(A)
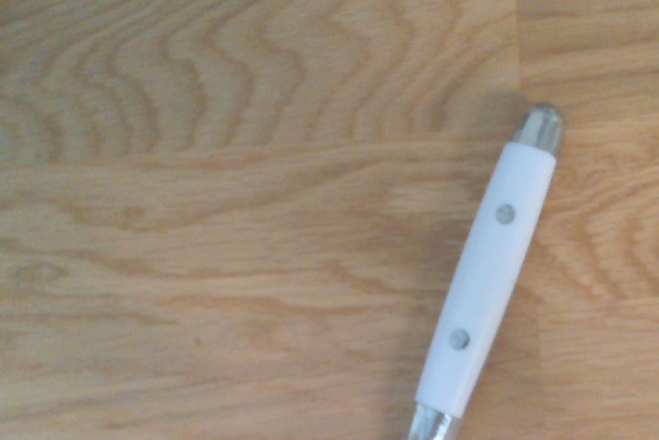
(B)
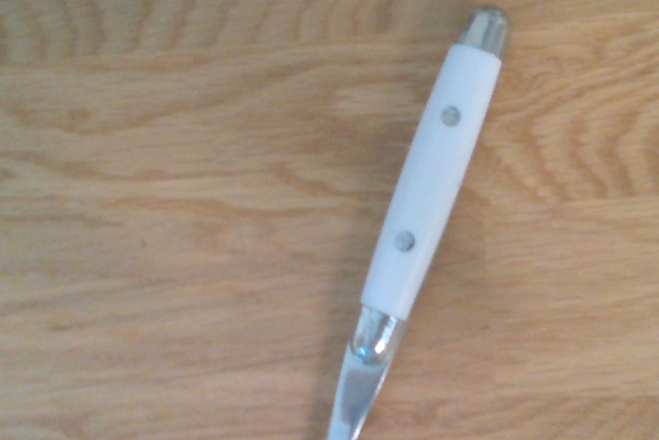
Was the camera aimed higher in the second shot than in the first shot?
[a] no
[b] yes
a
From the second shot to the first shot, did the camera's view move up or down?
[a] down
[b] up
b
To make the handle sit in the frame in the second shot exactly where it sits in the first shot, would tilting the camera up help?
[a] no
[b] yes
b
